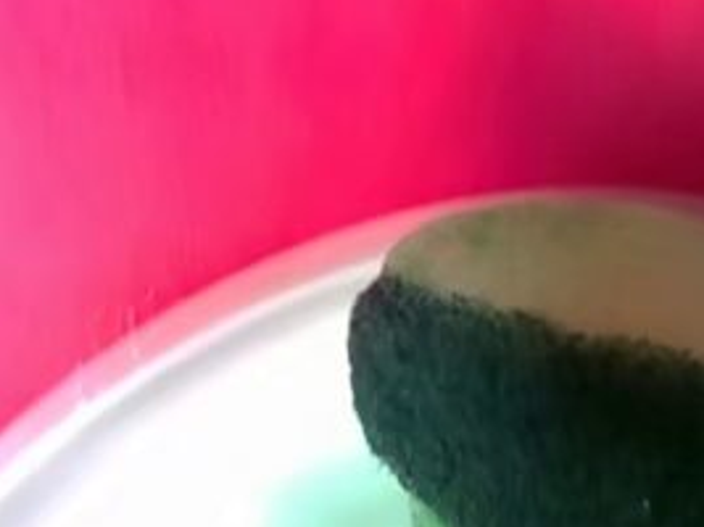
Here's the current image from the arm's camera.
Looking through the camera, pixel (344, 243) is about 11.6 cm away.
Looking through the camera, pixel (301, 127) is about 11.4 cm away.
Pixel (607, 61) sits 11.6 cm from the camera.
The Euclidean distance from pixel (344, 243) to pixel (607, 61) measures 4.4 cm.
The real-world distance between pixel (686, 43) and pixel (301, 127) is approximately 5.5 cm.
